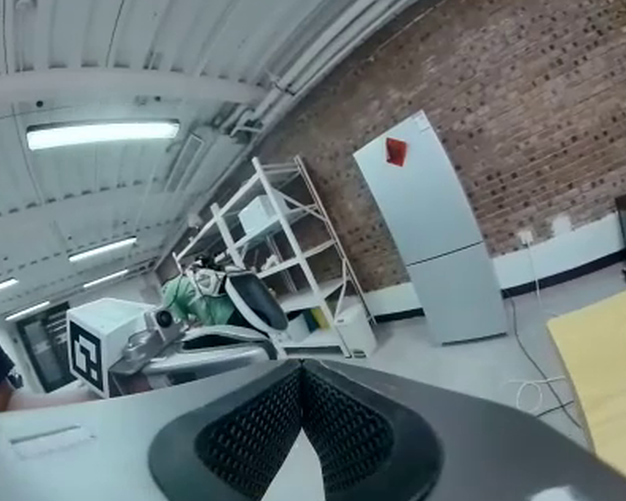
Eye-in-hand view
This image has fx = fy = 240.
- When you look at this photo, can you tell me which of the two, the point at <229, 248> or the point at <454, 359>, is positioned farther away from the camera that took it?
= point at <229, 248>
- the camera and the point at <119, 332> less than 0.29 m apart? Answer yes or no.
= Yes
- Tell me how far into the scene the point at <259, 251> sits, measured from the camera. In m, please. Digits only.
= 3.07
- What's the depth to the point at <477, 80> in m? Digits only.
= 1.33
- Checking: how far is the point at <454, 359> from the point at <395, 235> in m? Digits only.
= 0.91
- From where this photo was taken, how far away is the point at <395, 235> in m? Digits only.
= 1.52
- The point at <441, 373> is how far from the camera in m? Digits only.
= 1.34
